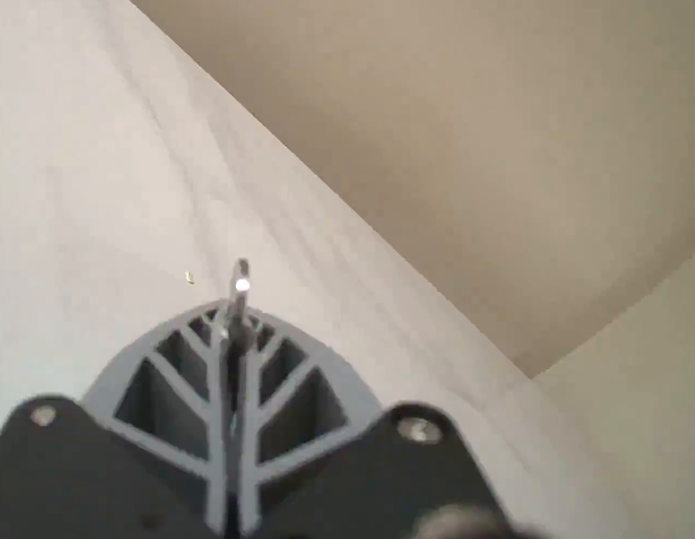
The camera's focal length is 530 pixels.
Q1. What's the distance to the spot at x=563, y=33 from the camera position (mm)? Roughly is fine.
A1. 946

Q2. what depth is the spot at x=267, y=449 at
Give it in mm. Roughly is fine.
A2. 87

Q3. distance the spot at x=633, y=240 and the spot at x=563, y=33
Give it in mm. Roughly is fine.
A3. 567

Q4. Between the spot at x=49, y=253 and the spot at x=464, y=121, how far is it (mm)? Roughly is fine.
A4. 909

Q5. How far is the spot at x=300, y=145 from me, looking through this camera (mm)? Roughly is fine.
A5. 971

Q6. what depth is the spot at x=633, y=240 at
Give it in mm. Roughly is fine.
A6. 1295

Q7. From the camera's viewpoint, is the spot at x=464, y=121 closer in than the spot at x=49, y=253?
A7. no

